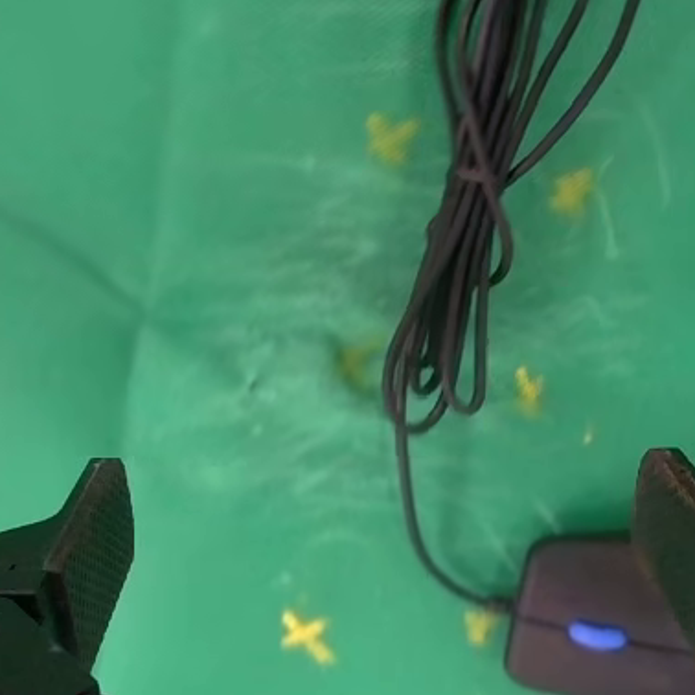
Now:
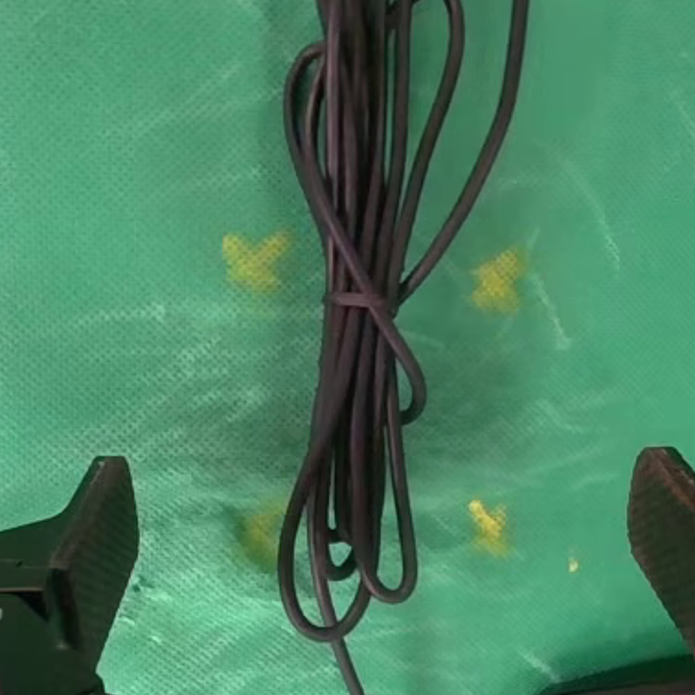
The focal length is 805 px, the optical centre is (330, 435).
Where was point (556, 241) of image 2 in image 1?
[623, 168]
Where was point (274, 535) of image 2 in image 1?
[367, 365]
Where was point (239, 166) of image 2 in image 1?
[393, 59]
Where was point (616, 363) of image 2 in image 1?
[652, 277]
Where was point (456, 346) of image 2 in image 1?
[531, 238]
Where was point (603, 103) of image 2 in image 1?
[681, 63]
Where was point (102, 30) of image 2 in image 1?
out of view
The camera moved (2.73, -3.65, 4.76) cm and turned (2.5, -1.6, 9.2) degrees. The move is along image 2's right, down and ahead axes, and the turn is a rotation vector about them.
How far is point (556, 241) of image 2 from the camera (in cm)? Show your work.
In image 1: (623, 168)
Lens distortion: small
Corrected for the turn = (623, 168) rotated by (-2.5, 1.6, -9.2) degrees = (600, 159)
Shift in y = 159 - 241 = -82 px
Pixels from centre = 159 - 435 = -276 px
Depth = (focal length * move down - pixels from centre * move ahead) / shift = (805 * (-3.65) - (-276) * 4.76) / (-82) = (-2938.25 - (-1313.76)) / (-82) = -1624.49 / (-82) = 19.8 cm
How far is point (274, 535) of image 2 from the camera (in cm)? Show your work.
In image 1: (367, 365)
Lens distortion: small
Corrected for the turn = (367, 365) rotated by (-2.5, 1.6, -9.2) degrees = (380, 393)
Shift in y = 393 - 535 = -142 px
Pixels from centre = 393 - 435 = -42 px
Depth = (focal length * move down - pixels from centre * move ahead) / shift = (805 * (-3.65) - (-42) * 4.76) / (-142) = (-2938.25 - (-199.92)) / (-142) = -2738.33 / (-142) = 19.3 cm
